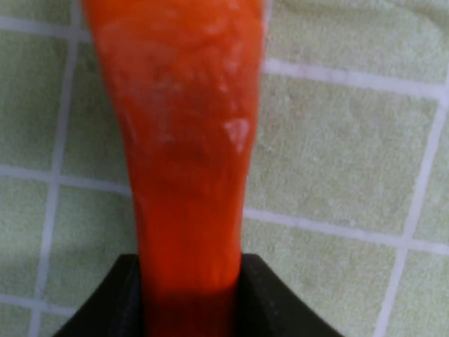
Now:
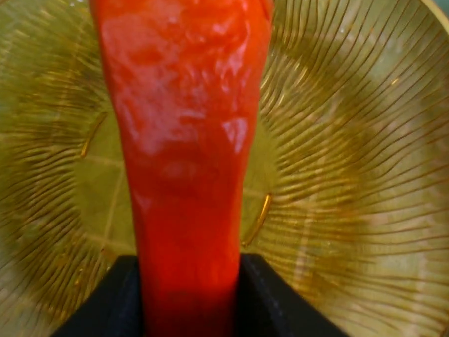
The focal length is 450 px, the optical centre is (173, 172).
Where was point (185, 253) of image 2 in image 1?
moved
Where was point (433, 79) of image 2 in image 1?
out of view
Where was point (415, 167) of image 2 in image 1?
out of view
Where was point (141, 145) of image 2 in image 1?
moved
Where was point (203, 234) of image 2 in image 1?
moved
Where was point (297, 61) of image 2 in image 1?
out of view
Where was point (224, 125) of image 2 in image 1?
moved
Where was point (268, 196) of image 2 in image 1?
out of view
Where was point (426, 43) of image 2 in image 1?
out of view
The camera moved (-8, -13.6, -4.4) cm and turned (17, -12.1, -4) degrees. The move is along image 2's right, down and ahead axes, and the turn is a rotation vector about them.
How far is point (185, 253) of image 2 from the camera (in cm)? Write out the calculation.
In image 1: it moved, so can't triangulate
Depth by eye ≈ 9.1 cm
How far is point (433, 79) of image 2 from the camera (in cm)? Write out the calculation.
In image 1: out of view, so can't triangulate
Depth by eye ≈ 16.9 cm
